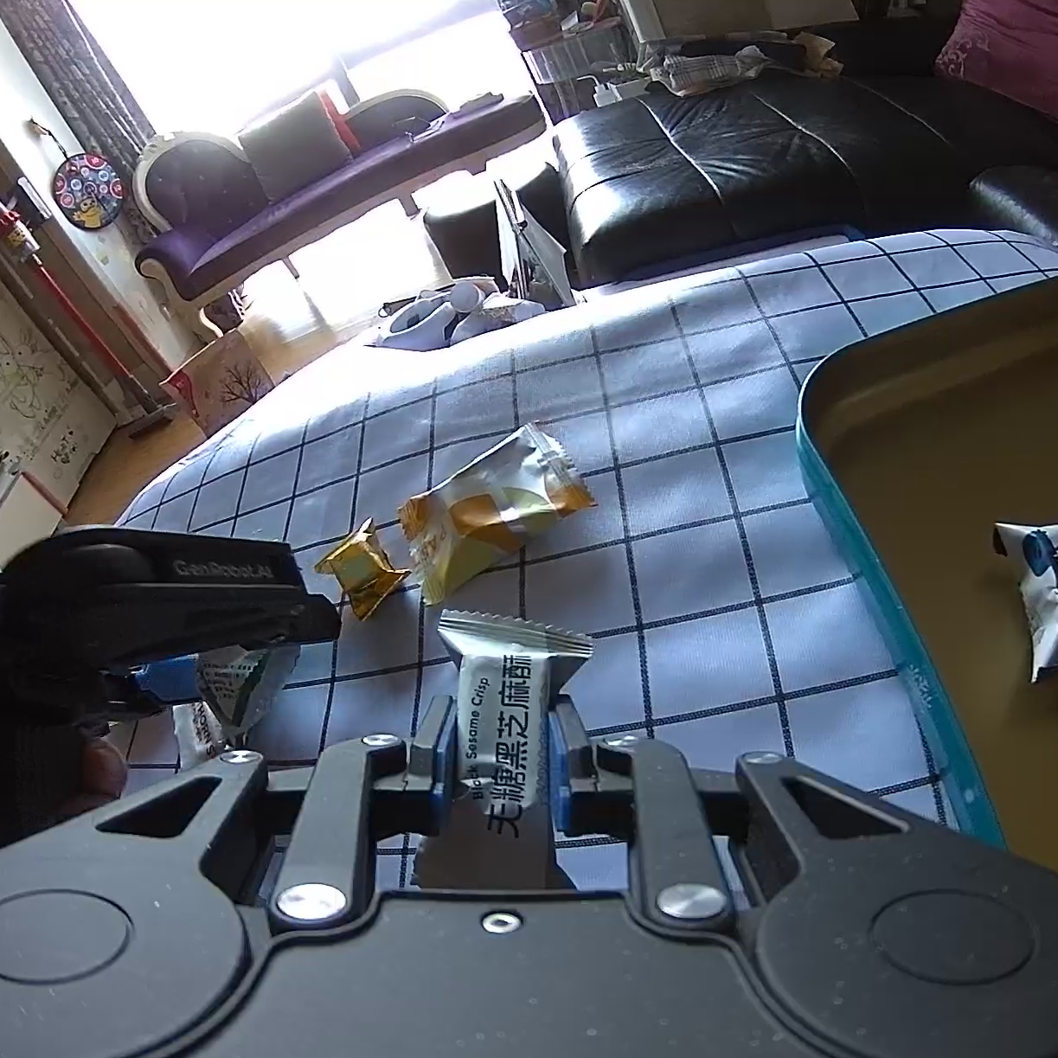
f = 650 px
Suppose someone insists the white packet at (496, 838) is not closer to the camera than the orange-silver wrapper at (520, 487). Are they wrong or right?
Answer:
wrong
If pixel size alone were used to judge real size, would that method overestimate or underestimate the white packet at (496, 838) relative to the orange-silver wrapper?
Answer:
overestimate
